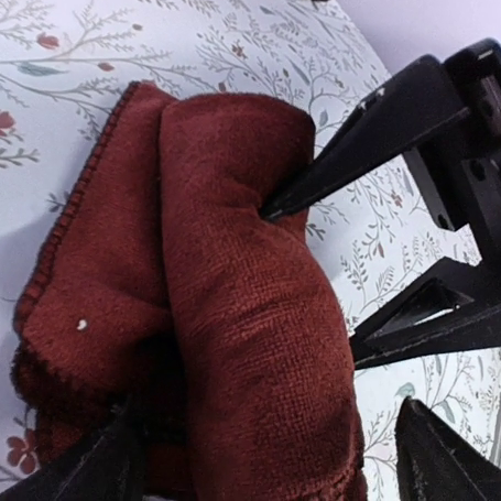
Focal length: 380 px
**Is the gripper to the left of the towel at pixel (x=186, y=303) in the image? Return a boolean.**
False

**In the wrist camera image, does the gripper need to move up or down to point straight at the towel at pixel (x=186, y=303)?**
up

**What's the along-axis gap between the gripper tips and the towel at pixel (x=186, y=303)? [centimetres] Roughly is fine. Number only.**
2

